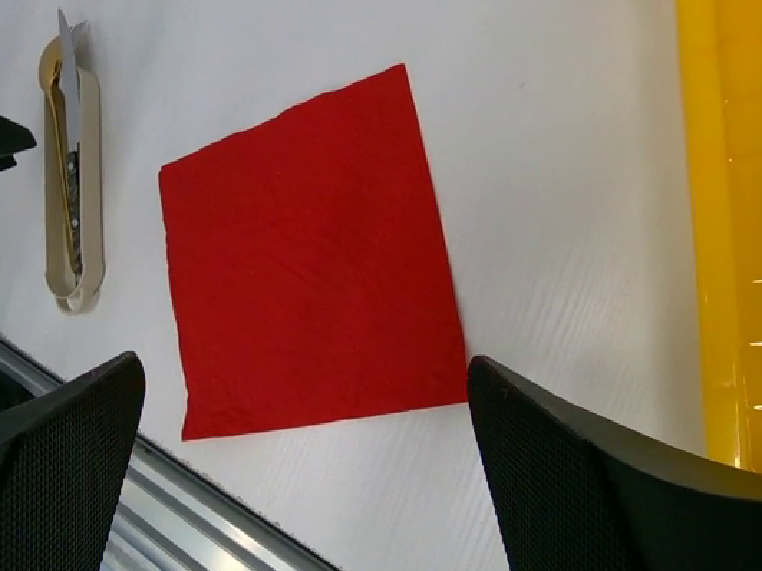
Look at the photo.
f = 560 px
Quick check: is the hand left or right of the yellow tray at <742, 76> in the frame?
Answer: left
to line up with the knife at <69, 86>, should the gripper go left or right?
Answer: left
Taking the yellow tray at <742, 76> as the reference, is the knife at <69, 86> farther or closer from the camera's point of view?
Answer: farther
